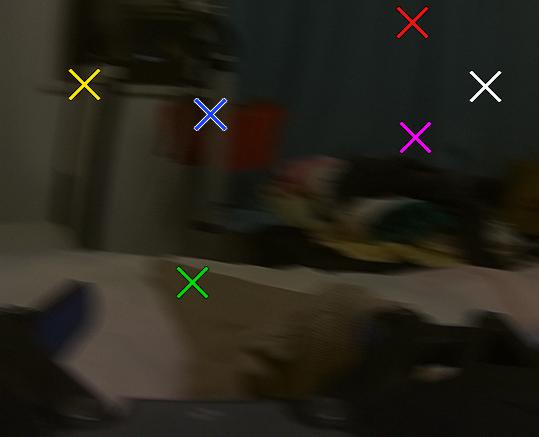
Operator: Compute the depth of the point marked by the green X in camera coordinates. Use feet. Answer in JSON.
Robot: {"answer_ft": 1.5}
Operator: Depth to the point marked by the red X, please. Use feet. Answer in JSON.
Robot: {"answer_ft": 4.7}
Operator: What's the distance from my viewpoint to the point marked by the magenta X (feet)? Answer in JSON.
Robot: {"answer_ft": 5.2}
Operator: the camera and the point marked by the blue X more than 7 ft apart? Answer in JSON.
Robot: {"answer": false}
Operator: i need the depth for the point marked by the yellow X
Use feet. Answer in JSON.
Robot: {"answer_ft": 3.6}
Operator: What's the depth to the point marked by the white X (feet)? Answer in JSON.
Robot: {"answer_ft": 5.1}
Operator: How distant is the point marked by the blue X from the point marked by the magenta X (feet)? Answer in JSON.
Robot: {"answer_ft": 3.1}
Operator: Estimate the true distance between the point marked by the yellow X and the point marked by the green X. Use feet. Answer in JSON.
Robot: {"answer_ft": 3.0}
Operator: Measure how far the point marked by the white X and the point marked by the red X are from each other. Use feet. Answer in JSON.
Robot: {"answer_ft": 1.4}
